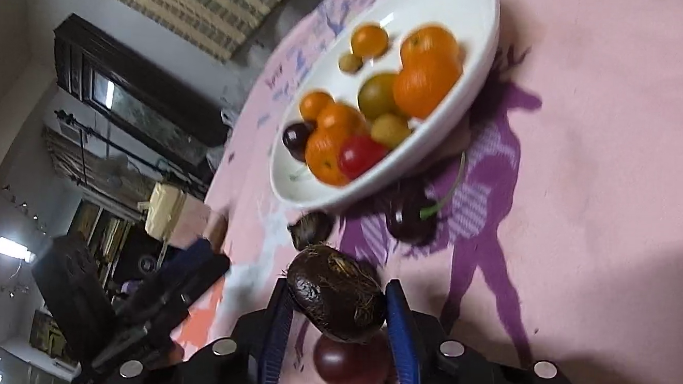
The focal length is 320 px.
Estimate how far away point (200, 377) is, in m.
0.063
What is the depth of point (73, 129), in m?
2.014
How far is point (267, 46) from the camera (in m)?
1.278
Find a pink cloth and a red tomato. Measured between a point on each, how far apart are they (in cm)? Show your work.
Pink cloth: at (600, 209), depth ≈ 9.7 cm
Red tomato: at (362, 153), depth ≈ 18.3 cm
Gap in the image plane ≈ 9.8 cm
Depth gap = 18.3 - 9.7 = 8.6 cm
Straight-line distance = √(gap in the image plane² + depth gap²) = √(9.8² + 8.6²) = 13.0 cm
